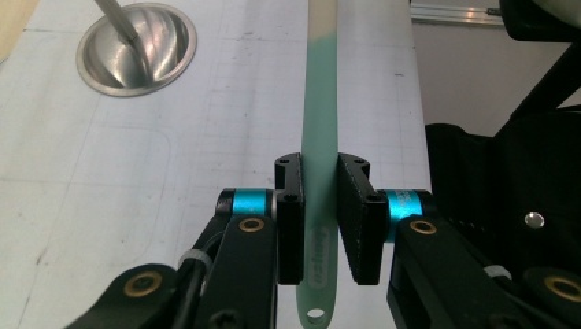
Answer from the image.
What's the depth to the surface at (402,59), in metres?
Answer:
About 0.362 m
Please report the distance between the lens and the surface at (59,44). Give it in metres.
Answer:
About 0.376 m
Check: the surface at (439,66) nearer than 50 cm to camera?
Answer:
No
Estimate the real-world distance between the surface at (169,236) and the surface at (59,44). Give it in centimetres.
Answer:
About 29.7 cm
